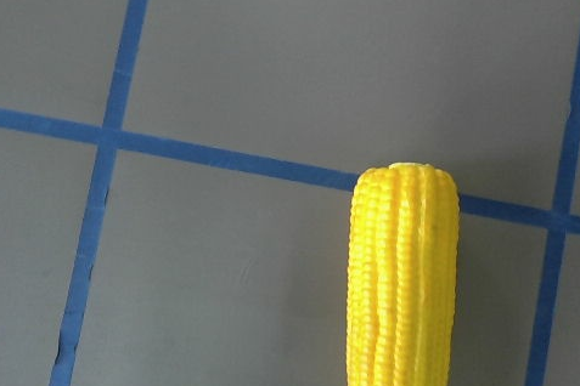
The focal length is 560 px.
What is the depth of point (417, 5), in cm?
29.8
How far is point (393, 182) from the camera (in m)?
0.252
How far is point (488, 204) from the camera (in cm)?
29.7
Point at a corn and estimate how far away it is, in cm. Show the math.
Location: (405, 202)
Edges: (346, 348), (448, 353)
Apparent size = √((448 − 346)² + (353 − 348)²) = 102 px
Physical size ≈ 4.7 cm
Distance from the camera = focal length × physical size ÷ apparent size = 560 × 4.7 ÷ 102 = 25.8 cm
